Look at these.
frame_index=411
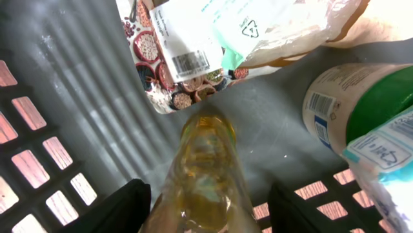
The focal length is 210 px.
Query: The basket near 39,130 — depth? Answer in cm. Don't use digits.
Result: fifteen centimetres
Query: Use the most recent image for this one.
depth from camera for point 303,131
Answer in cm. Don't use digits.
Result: eighteen centimetres
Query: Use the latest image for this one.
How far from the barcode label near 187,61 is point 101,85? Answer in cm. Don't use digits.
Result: eight centimetres
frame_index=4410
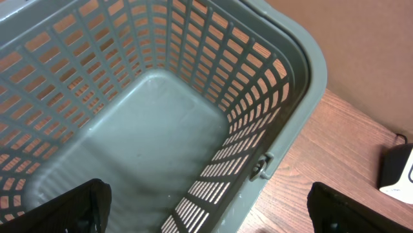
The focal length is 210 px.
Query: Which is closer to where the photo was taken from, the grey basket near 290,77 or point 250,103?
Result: the grey basket near 290,77
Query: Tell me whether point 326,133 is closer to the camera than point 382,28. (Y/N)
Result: N
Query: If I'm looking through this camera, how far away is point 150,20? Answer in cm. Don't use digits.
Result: thirty-six centimetres
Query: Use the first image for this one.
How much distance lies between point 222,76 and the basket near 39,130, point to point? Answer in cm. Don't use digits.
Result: fourteen centimetres
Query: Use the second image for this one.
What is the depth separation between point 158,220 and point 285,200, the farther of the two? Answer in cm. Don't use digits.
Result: seven centimetres
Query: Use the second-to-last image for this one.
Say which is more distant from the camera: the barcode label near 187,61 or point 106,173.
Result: point 106,173
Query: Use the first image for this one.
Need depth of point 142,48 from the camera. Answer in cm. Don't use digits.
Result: fifteen centimetres
